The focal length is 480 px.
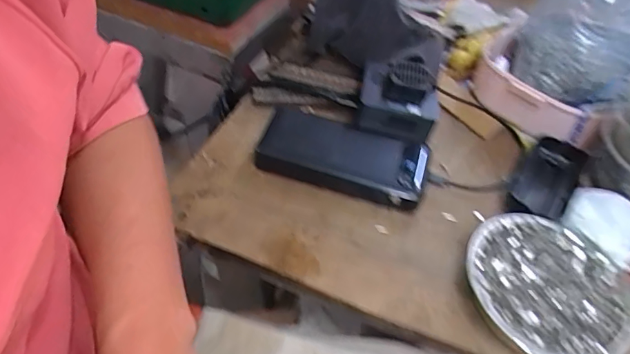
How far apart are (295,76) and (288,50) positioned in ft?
0.168

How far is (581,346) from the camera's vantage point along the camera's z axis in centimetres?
34.6

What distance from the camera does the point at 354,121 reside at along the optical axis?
18.26 inches

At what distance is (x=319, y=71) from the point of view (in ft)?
1.716

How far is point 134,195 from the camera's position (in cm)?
28.5

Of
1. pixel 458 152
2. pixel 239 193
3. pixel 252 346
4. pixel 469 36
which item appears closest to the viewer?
pixel 252 346

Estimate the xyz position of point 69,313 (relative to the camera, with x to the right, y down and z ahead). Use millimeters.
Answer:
(-146, 81, 285)

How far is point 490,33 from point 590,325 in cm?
35.4

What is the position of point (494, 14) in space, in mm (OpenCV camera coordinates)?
(247, -224, 659)

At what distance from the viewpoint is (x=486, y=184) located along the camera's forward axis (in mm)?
437

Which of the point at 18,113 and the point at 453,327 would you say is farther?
the point at 453,327

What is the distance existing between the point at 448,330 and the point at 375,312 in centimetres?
5.5

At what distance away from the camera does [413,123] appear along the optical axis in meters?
0.460

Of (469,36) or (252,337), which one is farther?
(469,36)

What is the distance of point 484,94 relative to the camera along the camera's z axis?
0.514m

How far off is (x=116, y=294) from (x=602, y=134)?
0.444 m

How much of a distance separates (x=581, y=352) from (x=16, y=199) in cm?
36.2

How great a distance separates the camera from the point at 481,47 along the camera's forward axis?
1.879 feet

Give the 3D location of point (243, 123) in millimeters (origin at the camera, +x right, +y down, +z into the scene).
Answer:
(-71, -54, 479)

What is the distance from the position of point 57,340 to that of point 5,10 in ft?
0.611

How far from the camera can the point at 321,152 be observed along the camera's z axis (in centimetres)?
43.5

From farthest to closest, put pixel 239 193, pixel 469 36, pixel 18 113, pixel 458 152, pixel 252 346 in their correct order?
pixel 469 36
pixel 458 152
pixel 239 193
pixel 252 346
pixel 18 113

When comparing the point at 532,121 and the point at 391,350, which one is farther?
the point at 532,121
